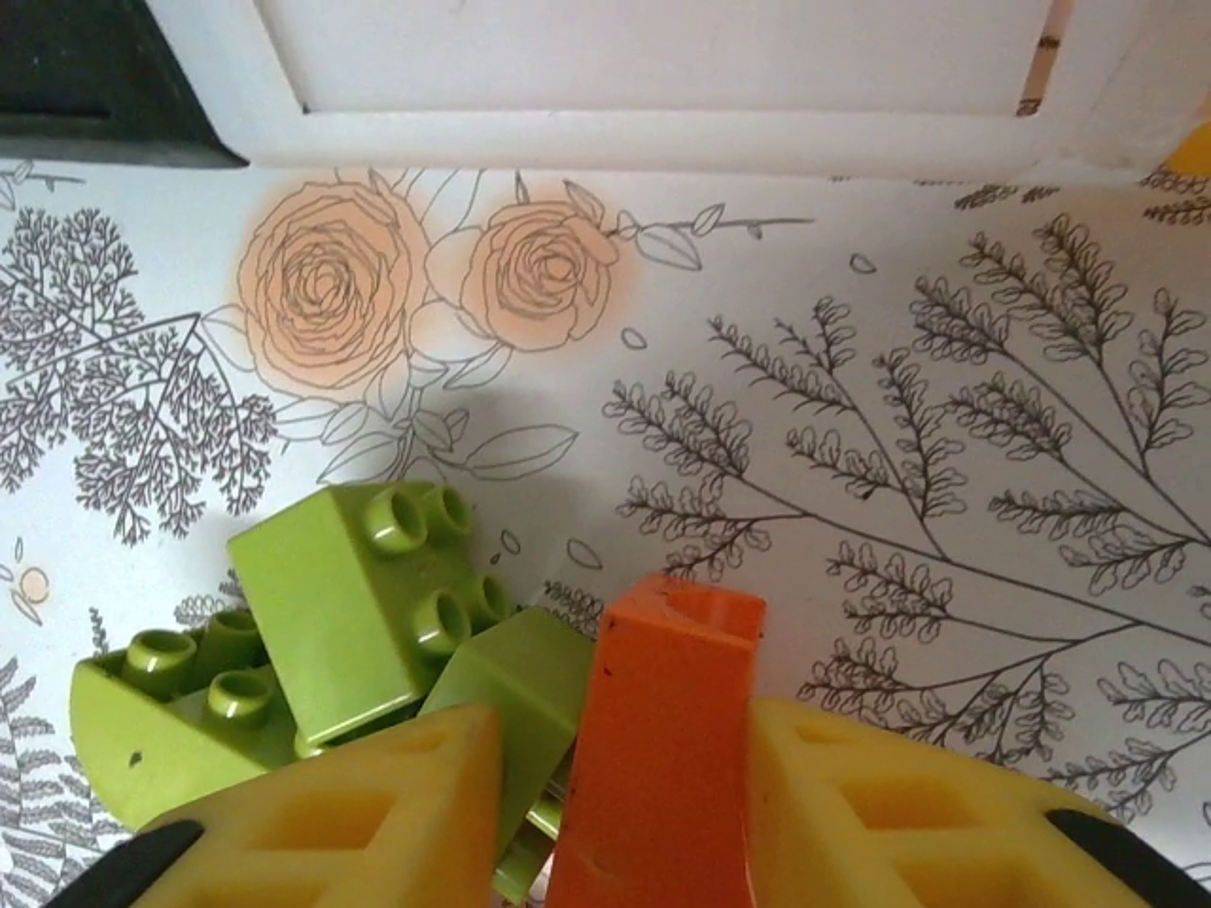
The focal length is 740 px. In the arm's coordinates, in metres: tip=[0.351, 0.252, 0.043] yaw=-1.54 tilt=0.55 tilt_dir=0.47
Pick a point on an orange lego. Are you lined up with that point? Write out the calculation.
Orange lego: pixel (653, 812)
Where the gripper would land: (620, 734)
Offset right in the image ≈ 0.005 m
Offset up in the image ≈ -0.007 m
Image right, in the arm's axes = (cos(yaw), sin(yaw)) = (cos(-1.54), sin(-1.54)) = (0.031, -1.000)
Image up, in the arm's axes = (-sin(yaw), cos(yaw)) = (1.000, 0.031)
Move = offset right · image right + offset up · image up = 0.005 · (0.031, -1.000) + (-0.007) · (1.000, 0.031) = (-0.007, -0.005) m
New position = tip + move = (0.351, 0.252) + (-0.007, -0.005) = (0.344, 0.247) m
Distance to move = √((-0.007)² + (-0.005)²) = 0.009 m
Lined up (within 0.02 m)? 0.009 < 0.02, so yes
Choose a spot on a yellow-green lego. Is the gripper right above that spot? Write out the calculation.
Yellow-green lego: pixel (364, 587)
Where the gripper would land: (620, 734)
Offset right in the image ≈ -0.034 m
Offset up in the image ≈ 0.019 m
Image right, in the arm's axes = (cos(yaw), sin(yaw)) = (cos(-1.54), sin(-1.54)) = (0.031, -1.000)
Image up, in the arm's axes = (-sin(yaw), cos(yaw)) = (1.000, 0.031)
Move = offset right · image right + offset up · image up = -0.034 · (0.031, -1.000) + 0.019 · (1.000, 0.031) = (0.018, 0.035) m
New position = tip + move = (0.351, 0.252) + (0.018, 0.035) = (0.369, 0.287) m
Distance to move = √(0.018² + 0.035²) = 0.039 m
Lined up (within 0.02 m)? 0.039 ≥ 0.02, so no
